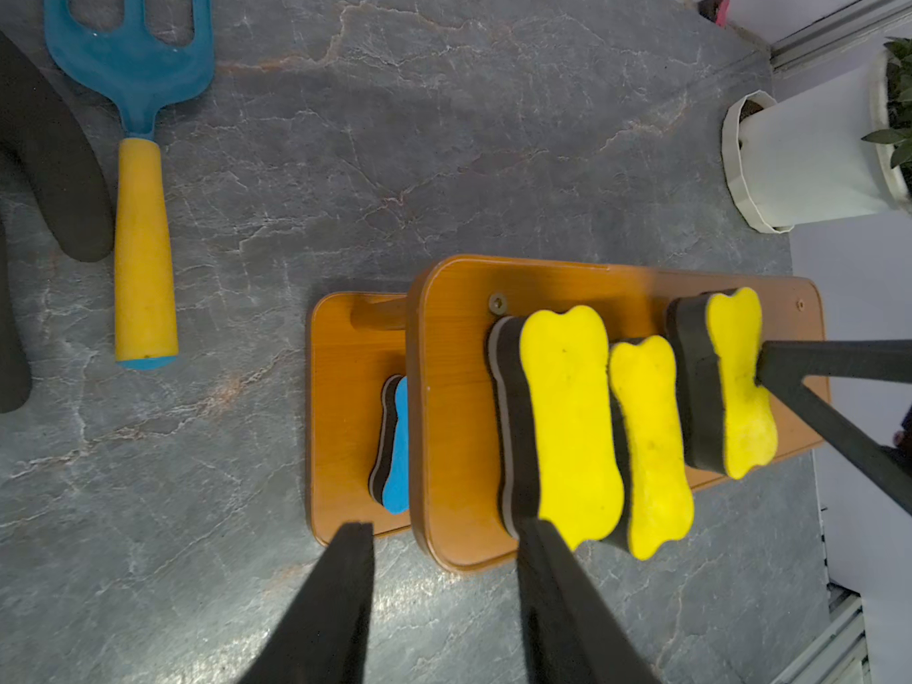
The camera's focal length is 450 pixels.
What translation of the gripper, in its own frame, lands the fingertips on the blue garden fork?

Left: 14.5 cm, up: 7.7 cm and forward: 18.3 cm.

